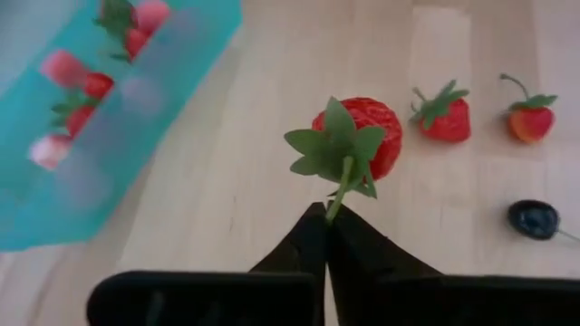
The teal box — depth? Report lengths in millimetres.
186
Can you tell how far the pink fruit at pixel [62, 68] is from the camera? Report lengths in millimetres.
244
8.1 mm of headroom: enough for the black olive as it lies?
no
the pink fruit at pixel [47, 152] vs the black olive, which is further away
pink fruit
